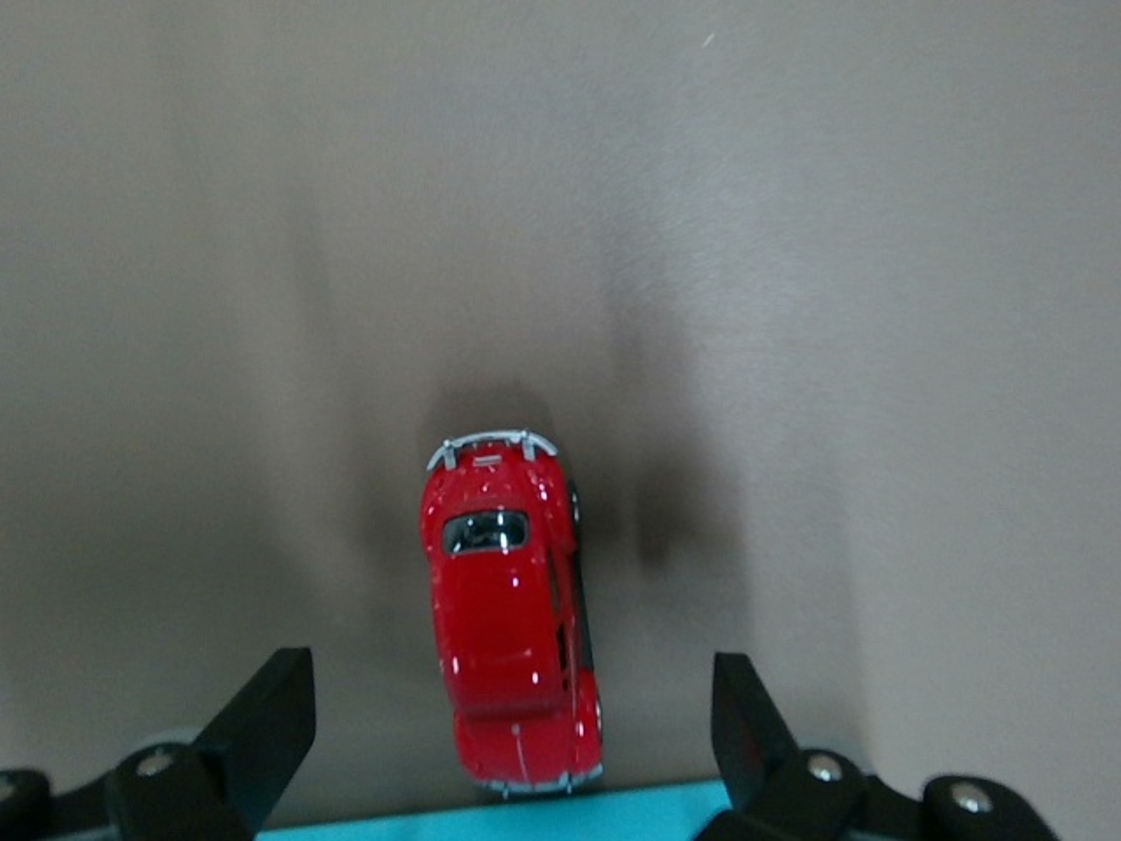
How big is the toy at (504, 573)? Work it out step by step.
True size ≈ 10.8 cm
Edge pixels: (490, 431), (528, 792)
Apparent size = √((528 - 490)² + (792 - 431)²) = 363 px
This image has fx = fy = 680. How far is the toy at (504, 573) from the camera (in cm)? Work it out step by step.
Depth = focal length × true size / apparent size = 680 × 10.8 / 363 = 20.2 cm
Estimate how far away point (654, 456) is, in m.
0.210
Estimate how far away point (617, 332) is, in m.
0.205
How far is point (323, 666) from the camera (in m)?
0.227
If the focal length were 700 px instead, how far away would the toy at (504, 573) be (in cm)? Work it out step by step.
Depth = focal length × true size / apparent size = 700 × 10.8 / 363 = 20.8 cm
